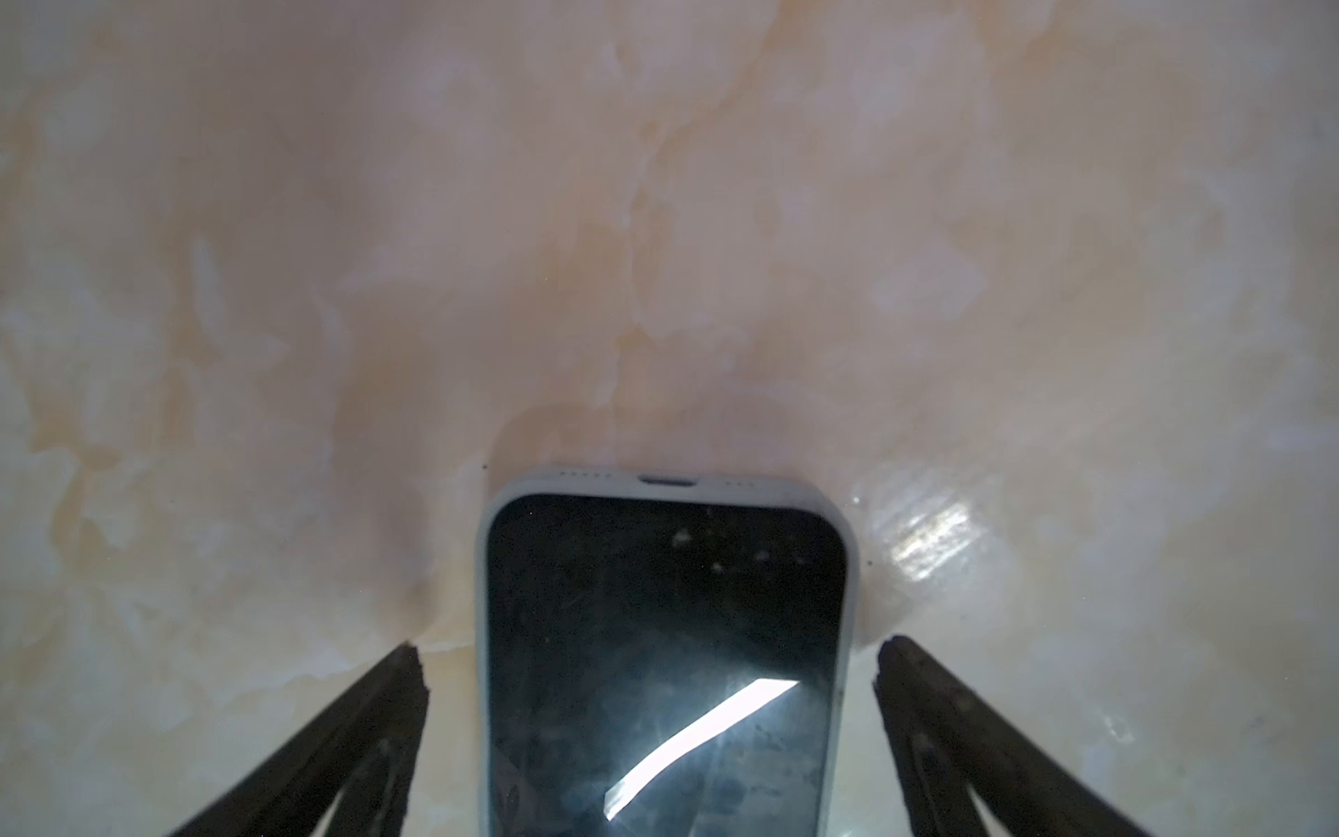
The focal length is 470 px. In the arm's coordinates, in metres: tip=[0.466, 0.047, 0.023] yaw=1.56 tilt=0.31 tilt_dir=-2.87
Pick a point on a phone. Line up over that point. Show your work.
Phone: at (663, 616)
Spot straight below the gripper: (646, 655)
Offset right in the picture: about 0.004 m
Offset up in the picture: about 0.008 m
Picture right, in the arm's axes = (cos(yaw), sin(yaw)) = (cos(1.56), sin(1.56)) = (0.011, 1.000)
Picture up, in the arm's axes = (-sin(yaw), cos(yaw)) = (-1.000, 0.011)
Move = offset right * picture right + offset up * picture up = 0.004 * (0.011, 1.000) + 0.008 * (-1.000, 0.011) = (-0.008, 0.004) m
New position = tip + move = (0.466, 0.047) + (-0.008, 0.004) = (0.458, 0.051) m
Distance to move = sqrt((-0.008)^2 + 0.004^2) = 0.009 m
Lined up before moving (within 0.02 m)? 0.009 < 0.02, so yes
